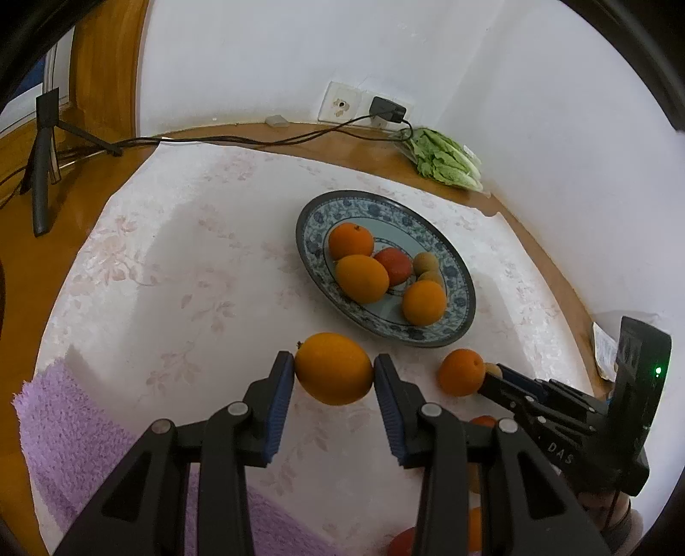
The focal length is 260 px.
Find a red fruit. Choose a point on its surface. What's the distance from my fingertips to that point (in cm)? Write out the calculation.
Where the fingertips would meet: at (330, 360), depth ≈ 13.1 cm
Red fruit: at (398, 265), depth ≈ 19.1 cm
Ahead = object depth - fingertip depth = 19.1 - 13.1 = 6.0 cm
Right of the fingertips ≈ 5.0 cm
Down from the fingertips ≈ -5.5 cm
Straight-line distance = sqrt(ahead^2 + right^2 + down^2) = sqrt(6.0^2 + 5.0^2 + (-5.5)^2) = 9.6 cm
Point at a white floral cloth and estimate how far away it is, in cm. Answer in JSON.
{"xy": [186, 288], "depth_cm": 15.6}
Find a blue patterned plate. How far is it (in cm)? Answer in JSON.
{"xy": [393, 224], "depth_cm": 26.8}
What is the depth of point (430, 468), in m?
0.055
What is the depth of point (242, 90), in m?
0.305
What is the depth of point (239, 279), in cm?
17.4
